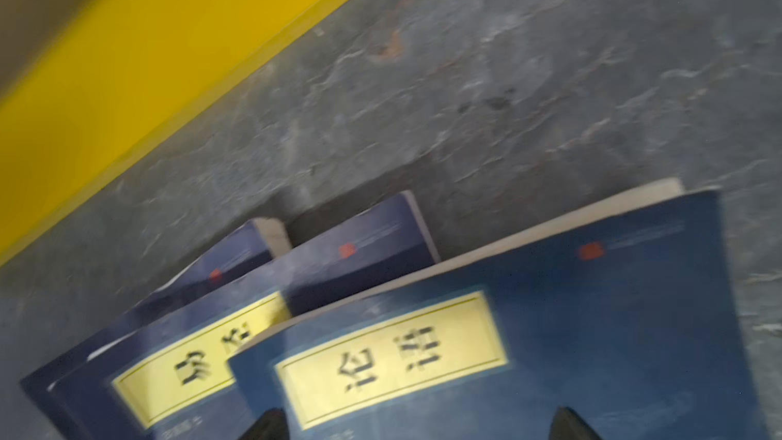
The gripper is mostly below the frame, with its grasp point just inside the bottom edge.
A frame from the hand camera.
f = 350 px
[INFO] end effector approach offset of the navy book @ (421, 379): 4.1cm.
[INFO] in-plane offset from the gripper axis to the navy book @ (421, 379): Right by 0.3cm and down by 2.9cm.
